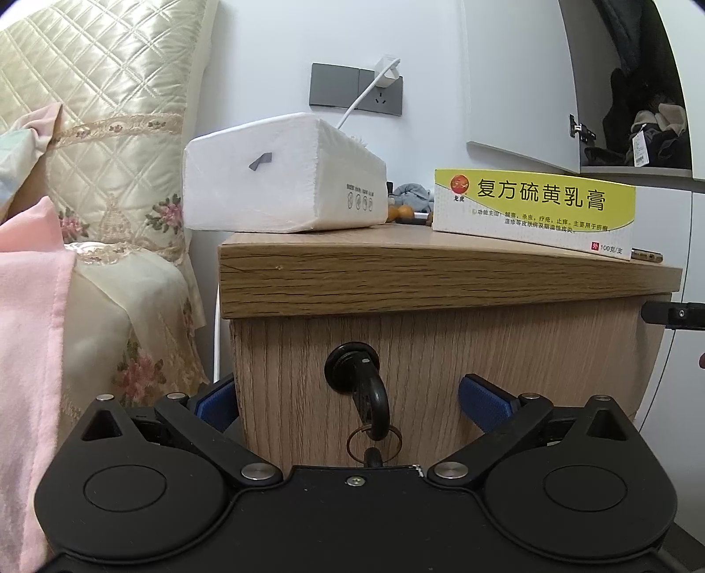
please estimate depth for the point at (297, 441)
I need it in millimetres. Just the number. 130
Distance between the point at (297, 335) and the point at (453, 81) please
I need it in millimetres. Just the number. 646
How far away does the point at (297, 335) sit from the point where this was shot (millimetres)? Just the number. 117
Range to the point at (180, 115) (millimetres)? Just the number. 341
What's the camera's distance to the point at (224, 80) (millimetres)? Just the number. 428
